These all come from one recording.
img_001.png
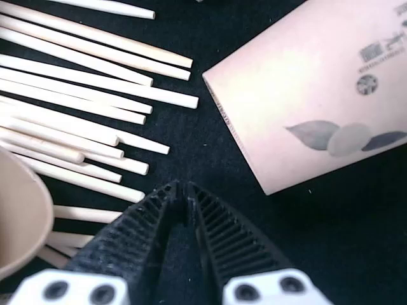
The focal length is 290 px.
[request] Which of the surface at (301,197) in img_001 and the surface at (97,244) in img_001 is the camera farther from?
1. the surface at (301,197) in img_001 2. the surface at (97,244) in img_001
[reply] 1. the surface at (301,197) in img_001
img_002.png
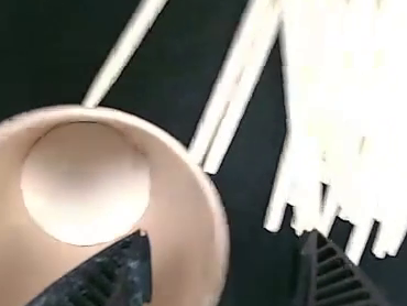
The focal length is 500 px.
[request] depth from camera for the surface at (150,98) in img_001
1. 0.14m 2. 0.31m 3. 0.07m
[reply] 1. 0.14m
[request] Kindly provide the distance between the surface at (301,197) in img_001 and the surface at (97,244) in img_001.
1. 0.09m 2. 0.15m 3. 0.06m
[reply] 1. 0.09m
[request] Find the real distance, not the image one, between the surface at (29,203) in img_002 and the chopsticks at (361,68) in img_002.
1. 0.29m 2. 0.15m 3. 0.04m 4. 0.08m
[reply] 2. 0.15m
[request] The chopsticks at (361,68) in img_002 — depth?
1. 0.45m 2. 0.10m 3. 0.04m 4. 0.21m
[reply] 4. 0.21m
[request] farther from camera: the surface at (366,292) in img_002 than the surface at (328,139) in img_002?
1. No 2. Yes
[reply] 1. No
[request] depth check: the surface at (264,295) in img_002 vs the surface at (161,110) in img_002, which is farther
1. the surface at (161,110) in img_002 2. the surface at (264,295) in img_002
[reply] 2. the surface at (264,295) in img_002
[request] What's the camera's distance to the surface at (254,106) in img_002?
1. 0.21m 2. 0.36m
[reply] 1. 0.21m
